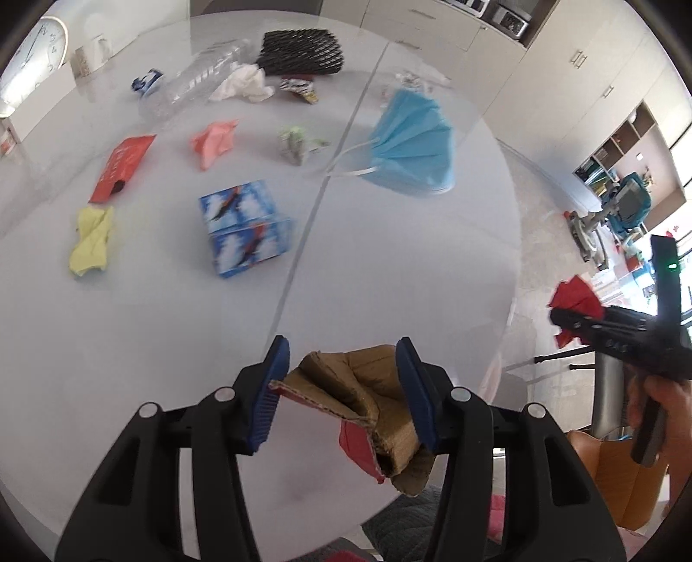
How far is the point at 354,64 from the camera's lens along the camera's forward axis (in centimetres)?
35.6

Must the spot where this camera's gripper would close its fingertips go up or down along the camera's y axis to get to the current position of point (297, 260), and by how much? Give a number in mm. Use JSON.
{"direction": "up", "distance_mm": 51}

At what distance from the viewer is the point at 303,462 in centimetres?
14.0

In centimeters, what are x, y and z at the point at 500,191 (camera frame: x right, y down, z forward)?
(21.1, -12.1, 29.2)

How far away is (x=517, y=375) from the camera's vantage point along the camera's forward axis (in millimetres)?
1072

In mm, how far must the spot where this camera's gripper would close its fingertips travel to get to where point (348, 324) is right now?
52

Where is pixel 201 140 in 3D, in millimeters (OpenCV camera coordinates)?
(-128, -130, 194)

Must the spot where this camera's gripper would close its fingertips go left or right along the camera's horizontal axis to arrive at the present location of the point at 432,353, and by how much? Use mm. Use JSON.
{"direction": "right", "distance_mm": 69}

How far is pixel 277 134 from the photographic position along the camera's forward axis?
0.24 metres

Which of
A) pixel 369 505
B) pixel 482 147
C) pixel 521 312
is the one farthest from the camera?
pixel 521 312

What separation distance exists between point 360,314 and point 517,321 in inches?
53.07

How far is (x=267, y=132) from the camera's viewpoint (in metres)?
0.24

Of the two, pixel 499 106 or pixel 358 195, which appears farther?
pixel 499 106

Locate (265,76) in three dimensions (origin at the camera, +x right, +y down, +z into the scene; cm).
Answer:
(-10.9, -29.6, 28.6)

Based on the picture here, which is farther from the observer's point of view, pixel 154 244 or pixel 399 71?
pixel 399 71

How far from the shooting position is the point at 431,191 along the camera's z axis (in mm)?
252

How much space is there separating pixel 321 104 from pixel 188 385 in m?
0.32

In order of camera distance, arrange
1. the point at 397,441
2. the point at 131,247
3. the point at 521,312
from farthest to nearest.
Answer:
the point at 521,312 → the point at 131,247 → the point at 397,441

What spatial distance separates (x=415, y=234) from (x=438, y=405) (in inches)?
6.95

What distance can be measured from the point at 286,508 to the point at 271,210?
20.3cm

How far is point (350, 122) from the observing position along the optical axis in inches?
10.63

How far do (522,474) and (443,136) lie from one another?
24.4 centimetres

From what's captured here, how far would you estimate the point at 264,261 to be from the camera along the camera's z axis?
18.5 cm

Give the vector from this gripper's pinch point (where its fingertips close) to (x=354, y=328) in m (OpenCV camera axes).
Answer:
(0.009, -0.003, 0.051)

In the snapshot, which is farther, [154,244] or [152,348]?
[154,244]

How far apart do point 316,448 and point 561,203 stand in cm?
289.6

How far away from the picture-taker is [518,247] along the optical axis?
10.22 inches
